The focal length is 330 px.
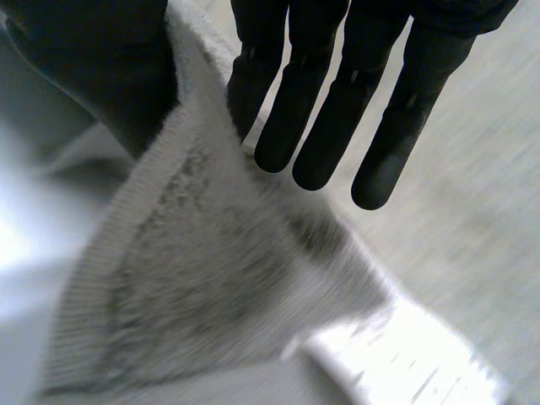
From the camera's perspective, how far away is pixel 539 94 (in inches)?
17.29

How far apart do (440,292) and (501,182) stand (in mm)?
182

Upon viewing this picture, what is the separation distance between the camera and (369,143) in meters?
0.54

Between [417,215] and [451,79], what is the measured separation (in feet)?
0.67

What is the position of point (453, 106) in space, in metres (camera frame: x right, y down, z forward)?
(0.272, -0.136, 0.481)

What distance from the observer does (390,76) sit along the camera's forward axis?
20.20 inches

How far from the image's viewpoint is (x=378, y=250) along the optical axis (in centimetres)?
53.7

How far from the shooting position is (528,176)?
449 millimetres

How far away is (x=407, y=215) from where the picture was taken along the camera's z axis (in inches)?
20.31

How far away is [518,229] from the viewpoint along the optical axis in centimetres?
45.7

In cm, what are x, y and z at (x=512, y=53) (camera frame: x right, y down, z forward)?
(33.4, -19.9, 44.8)

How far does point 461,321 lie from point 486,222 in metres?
0.15

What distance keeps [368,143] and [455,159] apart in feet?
0.42

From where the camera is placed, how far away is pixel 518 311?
463 mm

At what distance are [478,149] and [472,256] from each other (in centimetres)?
15.6

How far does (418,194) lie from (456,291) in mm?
155

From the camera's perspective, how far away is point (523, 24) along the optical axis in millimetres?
442

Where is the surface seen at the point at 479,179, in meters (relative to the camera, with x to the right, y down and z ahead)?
(0.305, -0.029, 0.473)
